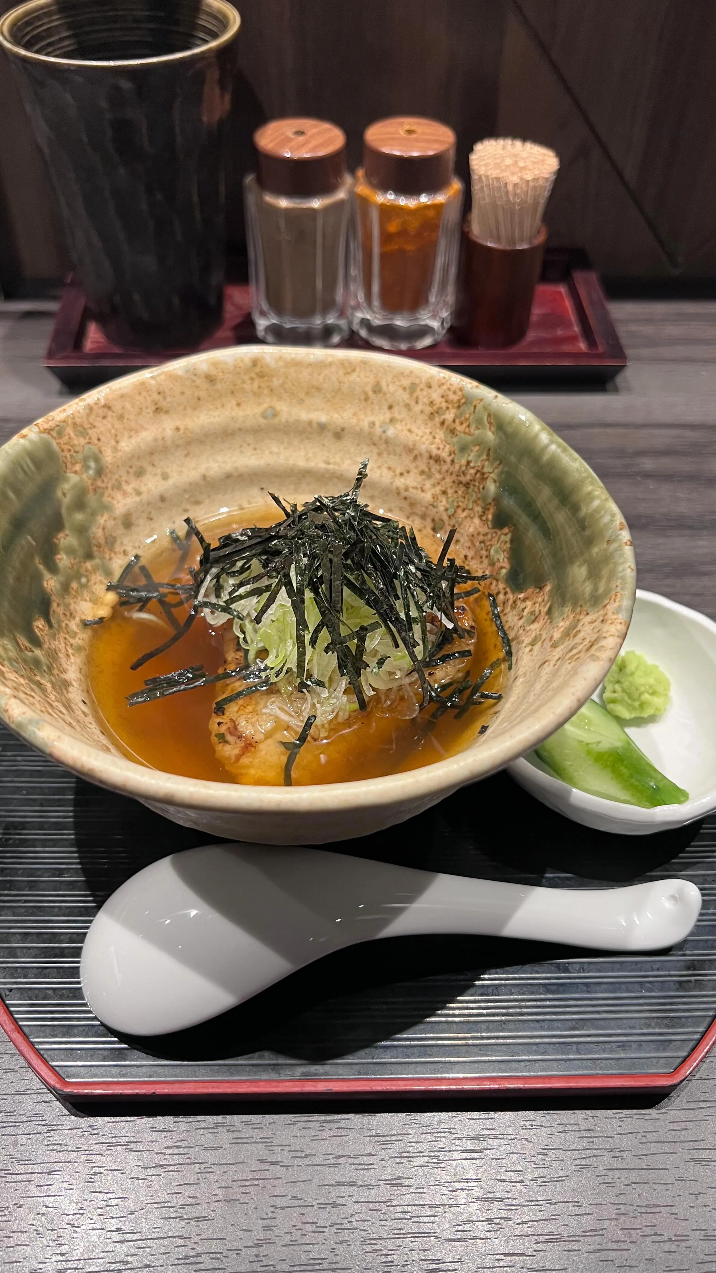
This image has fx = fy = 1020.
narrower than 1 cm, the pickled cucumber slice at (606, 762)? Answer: no
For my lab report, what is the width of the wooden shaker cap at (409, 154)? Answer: approx. 3.5 cm
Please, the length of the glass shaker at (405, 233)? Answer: approx. 9.2 cm
